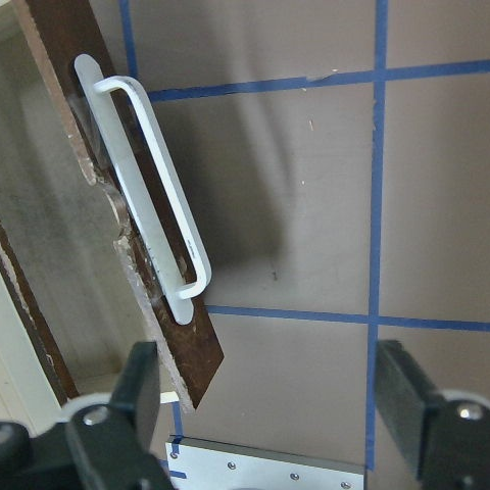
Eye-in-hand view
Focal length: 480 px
- In tool terms, how much left/right and up/down until the tool tip points at the handle seen at (x=96, y=86)? I need it in centimetres.
= left: 10.7 / up: 10.8
- What advance is still needed to bring the fingertips level with the handle seen at (x=96, y=86)? I need it in centimetres. Leave out the unit.
= 18.3
